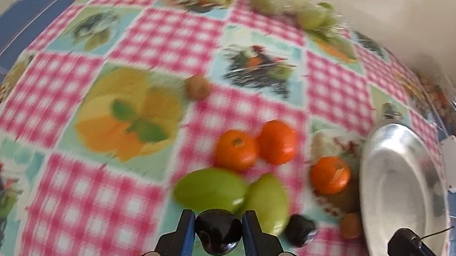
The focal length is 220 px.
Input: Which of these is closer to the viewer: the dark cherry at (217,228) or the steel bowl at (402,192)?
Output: The dark cherry.
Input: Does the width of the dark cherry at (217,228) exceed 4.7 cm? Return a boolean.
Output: False
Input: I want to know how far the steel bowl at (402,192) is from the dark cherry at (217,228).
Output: 27.8 cm.
